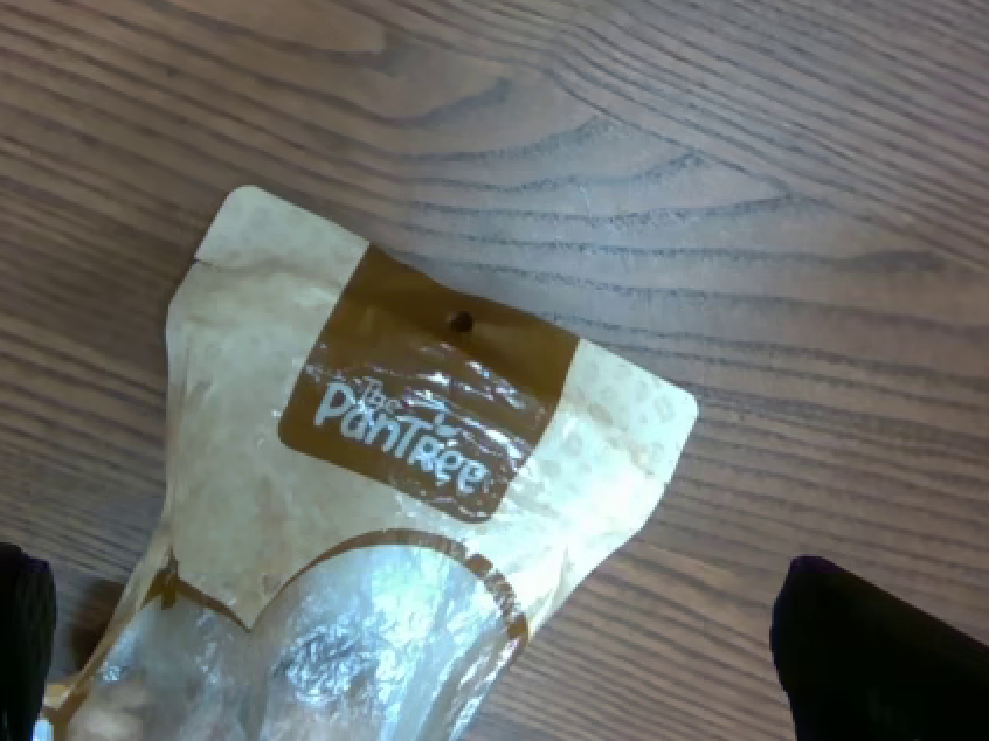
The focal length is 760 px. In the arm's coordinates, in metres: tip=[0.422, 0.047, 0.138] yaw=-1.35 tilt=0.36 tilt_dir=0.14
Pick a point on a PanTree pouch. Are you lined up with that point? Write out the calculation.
PanTree pouch: pixel (422, 449)
Where the gripper would land: (392, 400)
Offset right in the image ≈ 0.008 m
Offset up in the image ≈ -0.015 m
Image right, in the arm's axes = (cos(yaw), sin(yaw)) = (cos(-1.35), sin(-1.35)) = (0.219, -0.976)
Image up, in the arm's axes = (-sin(yaw), cos(yaw)) = (0.976, 0.219)
Move = offset right × image right + offset up × image up = 0.008 × (0.219, -0.976) + (-0.015) × (0.976, 0.219) = (-0.013, -0.011) m
Target = tip + move = (0.422, 0.047) + (-0.013, -0.011) = (0.409, 0.036) m
Length of the move = √((-0.013)² + (-0.011)²) = 0.017 m
Lined up (within 0.02 m)? 0.017 < 0.02, so yes
